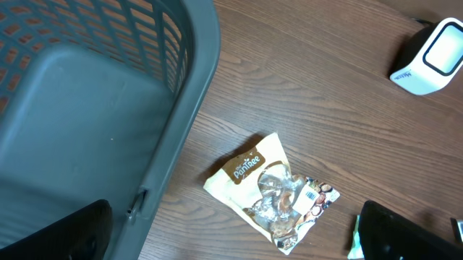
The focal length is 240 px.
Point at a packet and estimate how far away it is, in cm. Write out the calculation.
Position in the image: (278, 199)
Edges: (235, 157), (313, 224)
Span in pixels = sqrt((313 - 235)^2 + (224 - 157)^2) = 103 px
Actual span ≈ 19.5 cm
Distance from the camera = focal length * actual span / span in pixels = 240 * 19.5 / 103 = 45.4 cm
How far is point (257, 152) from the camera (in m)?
0.417
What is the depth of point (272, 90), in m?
0.459
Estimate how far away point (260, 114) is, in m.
0.452
